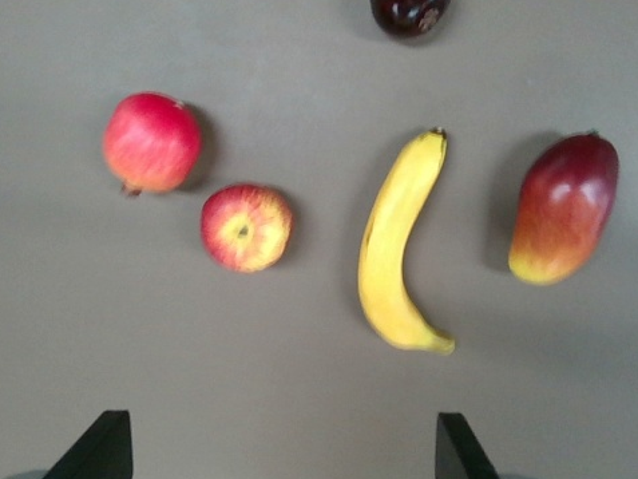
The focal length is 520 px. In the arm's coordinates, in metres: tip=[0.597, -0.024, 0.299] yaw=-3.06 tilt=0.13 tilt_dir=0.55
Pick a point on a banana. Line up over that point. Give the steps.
Banana: at (399, 245)
Going straight down, the gripper lands at: (344, 262)
Error right in the image ~ 0.047 m
Error up in the image ~ 0.021 m
Image right, in the arm's axes = (cos(yaw), sin(yaw)) = (cos(-3.06), sin(-3.06)) = (-0.997, -0.082)
Image up, in the arm's axes = (-sin(yaw), cos(yaw)) = (0.082, -0.997)
Move = error right * image right + error up * image up = 0.047 * (-0.997, -0.082) + 0.021 * (0.082, -0.997) = (-0.045, -0.025) m
New position = tip + move = (0.597, -0.024) + (-0.045, -0.025) = (0.552, -0.049) m
Length of the move = sqrt((-0.045)**2 + (-0.025)**2) = 0.051 m
Lined up before the move (within 0.02 m)? 0.051 >= 0.02, so no
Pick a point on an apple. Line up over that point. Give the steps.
Apple: at (246, 225)
Going straight down, the gripper lands at: (344, 262)
Error right in the image ~ -0.072 m
Error up in the image ~ 0.041 m
Image right, in the arm's axes = (cos(yaw), sin(yaw)) = (cos(-3.06), sin(-3.06)) = (-0.997, -0.082)
Image up, in the arm's axes = (-sin(yaw), cos(yaw)) = (0.082, -0.997)
Move = error right * image right + error up * image up = -0.072 * (-0.997, -0.082) + 0.041 * (0.082, -0.997) = (0.075, -0.035) m
New position = tip + move = (0.597, -0.024) + (0.075, -0.035) = (0.672, -0.059) m
Length of the move = sqrt(0.075**2 + (-0.035)**2) = 0.083 m
Lined up before the move (within 0.02 m)? 0.083 >= 0.02, so no
